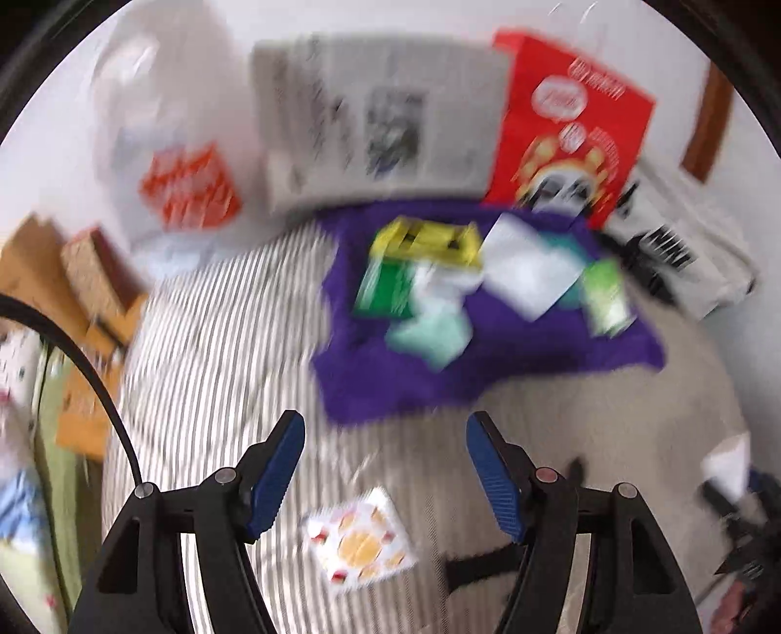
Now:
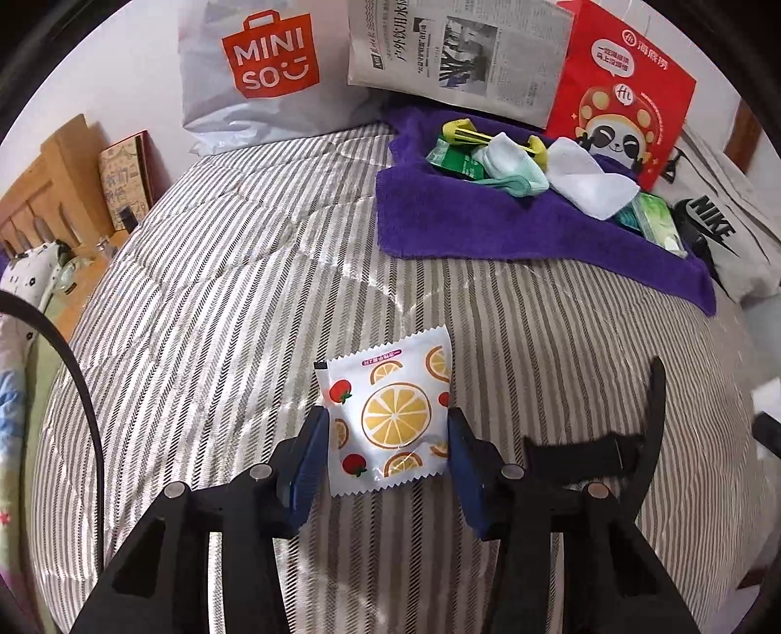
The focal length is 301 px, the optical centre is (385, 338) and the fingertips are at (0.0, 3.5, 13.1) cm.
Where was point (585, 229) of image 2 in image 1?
[517, 347]
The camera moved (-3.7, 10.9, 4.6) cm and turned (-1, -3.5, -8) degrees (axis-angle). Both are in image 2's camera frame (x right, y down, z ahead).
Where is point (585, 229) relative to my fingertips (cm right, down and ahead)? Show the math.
Match in image 1: (517, 347)
Lens distortion: too large to triangulate
Depth by eye ≈ 17.5 cm
Right of the camera ≈ 14.7 cm
Down from the camera ≈ -8.0 cm
From the fingertips = (right, down, depth) − fingertips = (14.7, -8.0, 17.5) − (0.0, 3.5, 13.1) = (14.7, -11.5, 4.4) cm
If I closed now, would that point be between the fingertips? no
